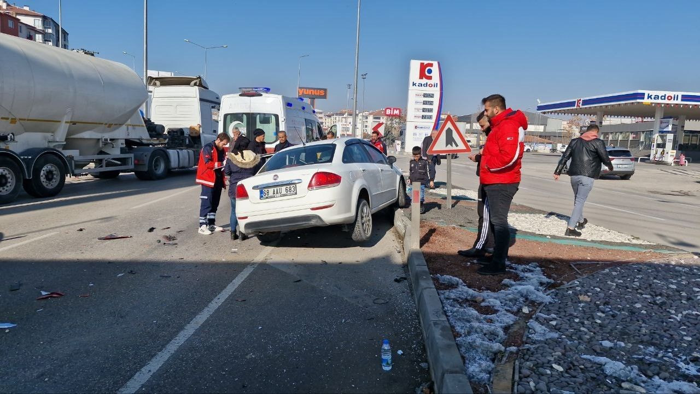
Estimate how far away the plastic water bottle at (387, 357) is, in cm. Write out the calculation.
Endpoints: (385, 339), (387, 370)
True size ≈ 23.7 cm
Apparent size = √((387 - 385)² + (370 - 339)²) = 31 px
Focal length ≈ 470 px
Distance from the camera = focal length · true size / apparent size = 470 · 23.7 / 31 = 359.3 cm
